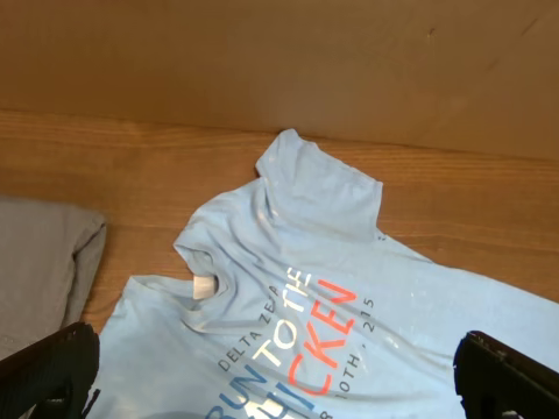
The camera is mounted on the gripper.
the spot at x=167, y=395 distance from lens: 44 cm
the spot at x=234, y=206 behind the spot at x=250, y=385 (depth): 7 cm
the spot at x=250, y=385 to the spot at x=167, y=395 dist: 10 cm
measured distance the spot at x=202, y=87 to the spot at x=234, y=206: 16 cm
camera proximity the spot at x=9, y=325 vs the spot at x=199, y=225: The spot at x=9, y=325
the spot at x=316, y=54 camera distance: 43 cm
